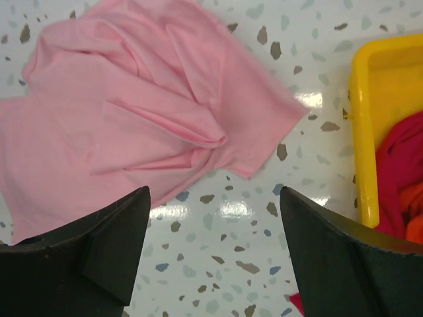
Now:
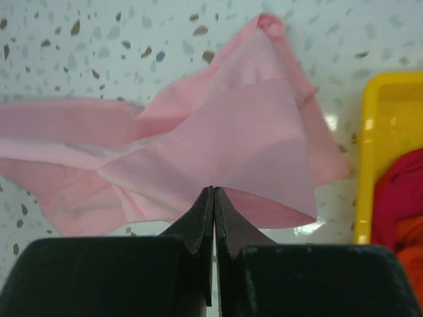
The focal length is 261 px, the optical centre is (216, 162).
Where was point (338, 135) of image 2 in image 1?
[329, 112]
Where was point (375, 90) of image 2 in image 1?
[364, 61]
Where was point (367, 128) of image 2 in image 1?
[360, 101]
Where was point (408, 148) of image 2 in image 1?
[399, 117]
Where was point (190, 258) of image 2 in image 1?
on the gripper
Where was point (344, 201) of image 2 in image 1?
[343, 179]
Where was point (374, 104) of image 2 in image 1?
[365, 75]
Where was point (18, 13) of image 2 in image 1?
out of view
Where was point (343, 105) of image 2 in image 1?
[329, 82]
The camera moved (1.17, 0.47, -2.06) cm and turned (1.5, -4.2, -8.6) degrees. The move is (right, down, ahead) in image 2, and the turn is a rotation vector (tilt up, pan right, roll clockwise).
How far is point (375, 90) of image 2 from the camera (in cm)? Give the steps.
Same point in image 1: (364, 61)
Lens distortion: small
Without the rotation = (364, 61) rotated by (-1.5, 4.2, 8.6) degrees = (403, 90)
Disparity in x = 403 − 375 = 28 px
Pixels from centre = 403 − 216 = 187 px
Depth = (focal length × move right − pixels from centre × move ahead) / disparity = (261 × 1.17 − 187 × (-2.06)) / 28 = (305.37 − (-385.22)) / 28 = 690.59 / 28 = 24.7 cm
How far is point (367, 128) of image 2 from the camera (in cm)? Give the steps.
Same point in image 1: (360, 101)
Lens distortion: small
Without the rotation = (360, 101) rotated by (-1.5, 4.2, 8.6) degrees = (393, 130)
Disparity in x = 393 − 367 = 26 px
Pixels from centre = 393 − 216 = 177 px
Depth = (focal length × move right − pixels from centre × move ahead) / disparity = (261 × 1.17 − 177 × (-2.06)) / 26 = (305.37 − (-364.62)) / 26 = 669.99 / 26 = 25.8 cm
